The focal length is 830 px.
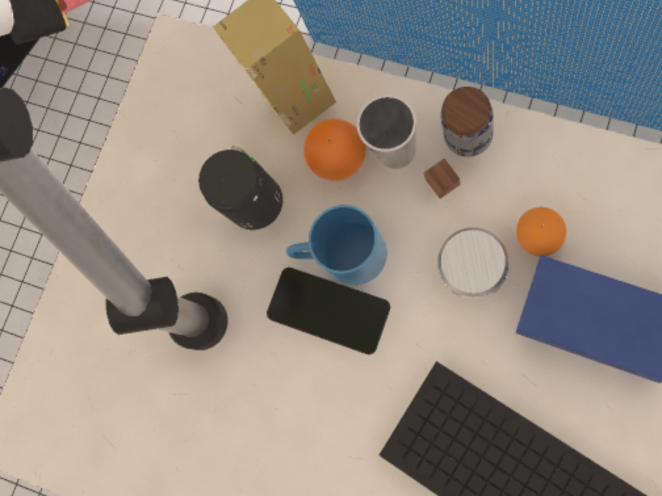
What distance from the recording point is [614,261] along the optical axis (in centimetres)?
99.7

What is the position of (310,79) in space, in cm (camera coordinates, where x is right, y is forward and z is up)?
(-2.5, 100.1, 20.5)

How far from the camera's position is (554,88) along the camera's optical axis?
65.49 inches

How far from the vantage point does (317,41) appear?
73.43 inches

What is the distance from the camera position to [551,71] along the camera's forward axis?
158.8cm

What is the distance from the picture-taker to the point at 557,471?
3.120ft

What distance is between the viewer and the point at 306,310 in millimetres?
1050

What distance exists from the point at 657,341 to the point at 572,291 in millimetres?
108

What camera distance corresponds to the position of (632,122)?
169.9cm

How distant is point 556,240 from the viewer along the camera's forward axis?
38.11 inches

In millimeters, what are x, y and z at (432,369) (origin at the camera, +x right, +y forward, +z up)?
(123, 1001, -145)

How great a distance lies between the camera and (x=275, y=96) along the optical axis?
0.981 meters

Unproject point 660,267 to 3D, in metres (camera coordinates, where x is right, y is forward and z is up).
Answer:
(0.397, 0.986, -0.023)
